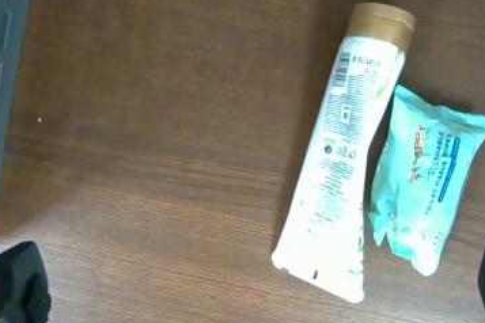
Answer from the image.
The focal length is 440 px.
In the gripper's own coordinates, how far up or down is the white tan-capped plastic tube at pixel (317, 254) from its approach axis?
down by 6.6 inches

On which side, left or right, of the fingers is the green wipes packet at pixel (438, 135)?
right

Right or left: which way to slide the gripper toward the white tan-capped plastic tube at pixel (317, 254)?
right

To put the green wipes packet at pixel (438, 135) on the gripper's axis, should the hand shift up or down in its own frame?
down

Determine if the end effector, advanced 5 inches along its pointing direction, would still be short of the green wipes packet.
yep

